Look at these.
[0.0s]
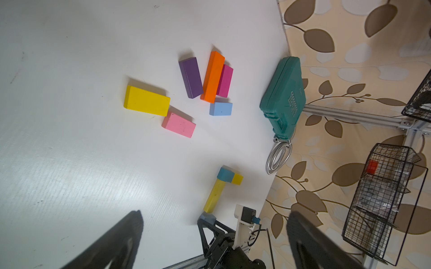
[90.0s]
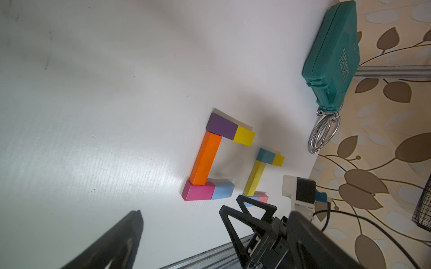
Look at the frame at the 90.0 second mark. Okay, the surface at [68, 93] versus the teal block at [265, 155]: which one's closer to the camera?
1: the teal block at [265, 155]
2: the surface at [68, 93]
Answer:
2
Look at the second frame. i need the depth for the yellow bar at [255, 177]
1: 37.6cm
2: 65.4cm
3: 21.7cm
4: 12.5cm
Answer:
1
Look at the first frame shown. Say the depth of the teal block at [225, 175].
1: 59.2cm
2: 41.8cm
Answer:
2
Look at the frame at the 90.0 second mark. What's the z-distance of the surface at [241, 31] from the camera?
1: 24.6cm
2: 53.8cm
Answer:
1
